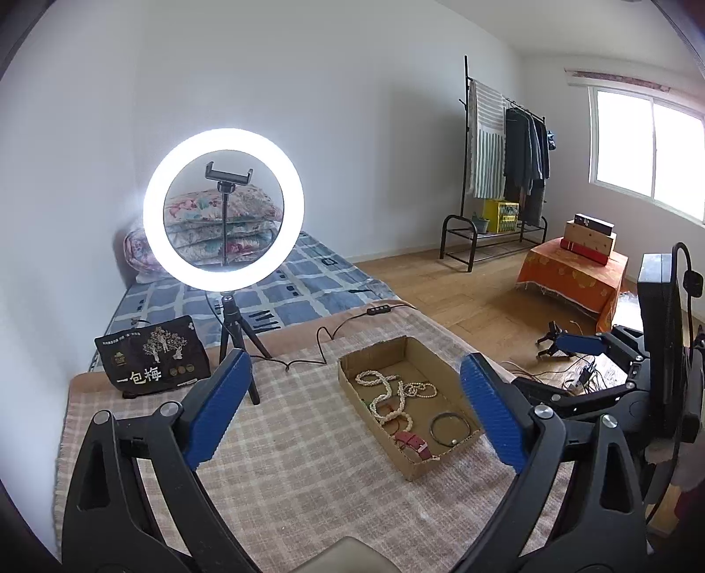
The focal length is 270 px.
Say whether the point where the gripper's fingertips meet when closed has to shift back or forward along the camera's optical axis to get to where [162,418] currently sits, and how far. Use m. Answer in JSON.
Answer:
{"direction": "back", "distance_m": 0.069}

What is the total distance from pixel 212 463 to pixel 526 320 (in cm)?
152.3

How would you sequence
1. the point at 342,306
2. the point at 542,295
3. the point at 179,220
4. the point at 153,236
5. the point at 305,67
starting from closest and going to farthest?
the point at 153,236, the point at 342,306, the point at 179,220, the point at 305,67, the point at 542,295

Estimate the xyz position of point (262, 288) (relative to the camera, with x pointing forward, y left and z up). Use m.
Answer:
(0.930, 0.324, -0.036)

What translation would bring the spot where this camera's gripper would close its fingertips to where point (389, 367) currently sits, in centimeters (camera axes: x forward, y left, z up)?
(41.1, -7.5, -15.1)

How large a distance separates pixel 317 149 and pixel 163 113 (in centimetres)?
99.9

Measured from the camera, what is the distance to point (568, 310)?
133.4cm

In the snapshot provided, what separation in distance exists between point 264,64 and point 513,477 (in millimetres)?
1975

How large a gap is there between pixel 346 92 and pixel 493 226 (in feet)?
5.077

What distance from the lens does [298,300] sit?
852 millimetres

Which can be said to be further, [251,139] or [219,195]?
[219,195]

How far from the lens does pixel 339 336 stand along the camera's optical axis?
0.652 m

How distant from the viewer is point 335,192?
68.56 inches

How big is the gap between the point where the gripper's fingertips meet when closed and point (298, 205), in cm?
33.1

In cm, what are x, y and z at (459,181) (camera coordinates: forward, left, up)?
(222.0, -95.7, 87.7)

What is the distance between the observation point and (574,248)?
143.3 centimetres

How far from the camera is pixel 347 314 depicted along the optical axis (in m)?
0.746

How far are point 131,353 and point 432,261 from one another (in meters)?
2.004

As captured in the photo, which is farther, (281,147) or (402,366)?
(281,147)

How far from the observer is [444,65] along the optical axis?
170.4 cm

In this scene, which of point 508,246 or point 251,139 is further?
point 508,246

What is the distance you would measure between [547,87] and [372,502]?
391.8 centimetres

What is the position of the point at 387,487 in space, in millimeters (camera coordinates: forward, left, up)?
(300, -48, -297)

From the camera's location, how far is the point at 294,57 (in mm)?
1236

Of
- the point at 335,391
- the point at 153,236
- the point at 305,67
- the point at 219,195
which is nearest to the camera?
the point at 153,236

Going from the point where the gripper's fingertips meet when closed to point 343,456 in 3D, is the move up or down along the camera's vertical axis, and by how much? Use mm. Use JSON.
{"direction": "down", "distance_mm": 239}

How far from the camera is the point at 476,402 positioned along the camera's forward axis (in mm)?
93
